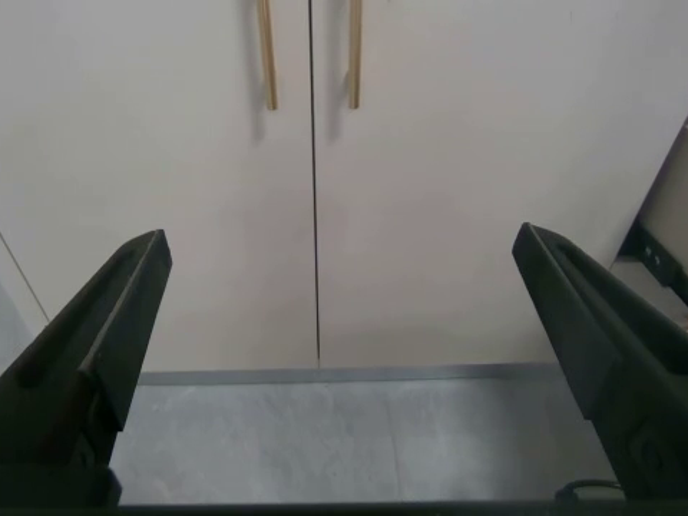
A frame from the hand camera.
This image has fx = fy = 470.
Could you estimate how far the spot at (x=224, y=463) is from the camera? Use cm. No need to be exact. About 75 cm.
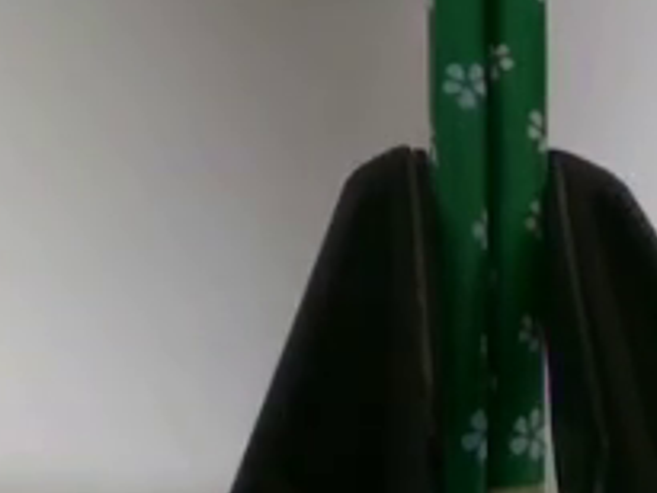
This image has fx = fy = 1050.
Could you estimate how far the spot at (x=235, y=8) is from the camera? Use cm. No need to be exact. About 18 cm.
